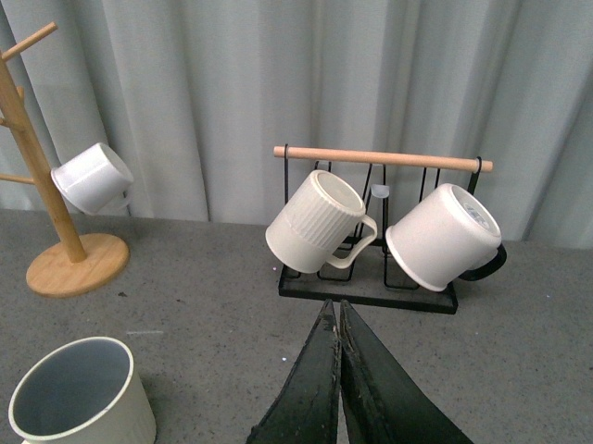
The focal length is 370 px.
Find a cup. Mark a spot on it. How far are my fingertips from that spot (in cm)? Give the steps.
Where the fingertips would meet: pixel (326, 309), depth: about 10.0 cm
Cup: pixel (321, 213), depth: about 39.0 cm
Ahead = object depth - fingertip depth = 39.0 - 10.0 = 29.0 cm
Right of the fingertips: about 1.8 cm
Down from the fingertips: about -3.6 cm
Total distance = sqrt(ahead^2 + right^2 + down^2) = sqrt(29.0^2 + 1.8^2 + (-3.6)^2) = 29.3 cm
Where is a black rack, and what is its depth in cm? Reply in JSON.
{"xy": [355, 284], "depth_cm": 49.5}
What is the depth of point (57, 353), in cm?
28.7
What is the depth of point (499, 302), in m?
0.471
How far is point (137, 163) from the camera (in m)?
0.581
